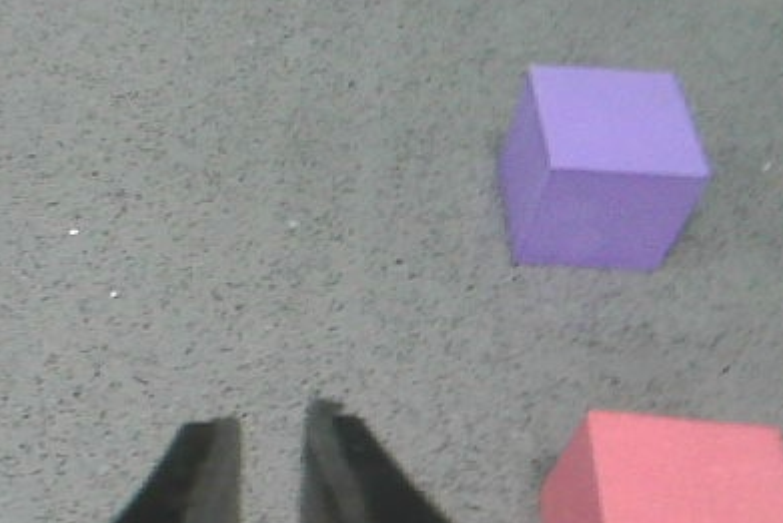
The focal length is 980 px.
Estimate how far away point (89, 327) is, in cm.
39.0
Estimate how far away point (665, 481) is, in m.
0.29
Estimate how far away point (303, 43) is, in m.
0.51
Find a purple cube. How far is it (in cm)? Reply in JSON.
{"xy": [603, 167], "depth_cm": 37.5}
